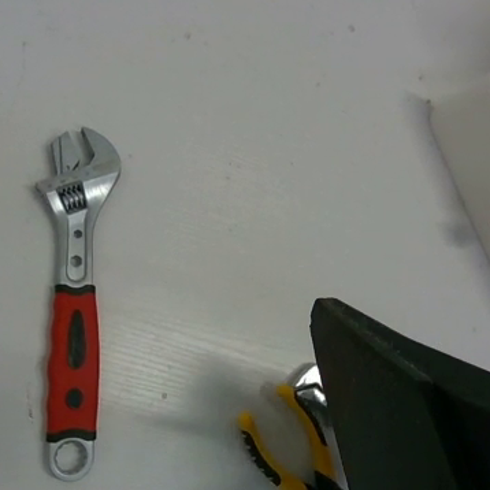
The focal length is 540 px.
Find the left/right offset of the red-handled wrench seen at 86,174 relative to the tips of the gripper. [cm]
5.7 cm to the left

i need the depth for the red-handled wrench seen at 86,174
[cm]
40.0 cm

